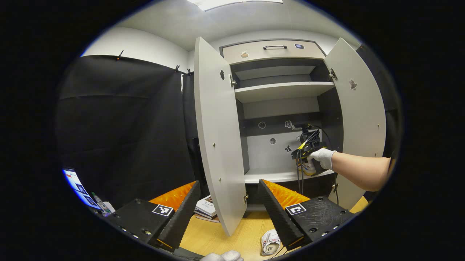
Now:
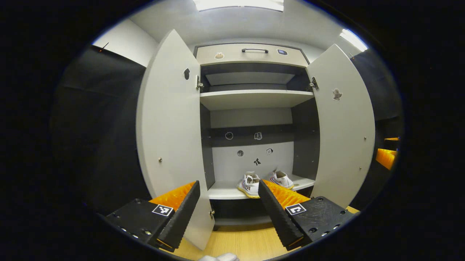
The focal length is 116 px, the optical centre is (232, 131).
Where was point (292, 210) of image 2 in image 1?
on the gripper
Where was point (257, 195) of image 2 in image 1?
hidden
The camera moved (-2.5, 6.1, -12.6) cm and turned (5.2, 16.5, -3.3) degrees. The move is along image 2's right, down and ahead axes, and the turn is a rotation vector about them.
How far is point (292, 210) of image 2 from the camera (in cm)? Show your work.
Same point in image 1: it moves with the camera, so can't triangulate
Depth by eye ≈ 6.0 cm
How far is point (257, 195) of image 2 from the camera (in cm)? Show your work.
Same point in image 1: hidden, so can't triangulate
Depth by eye ≈ 33.6 cm
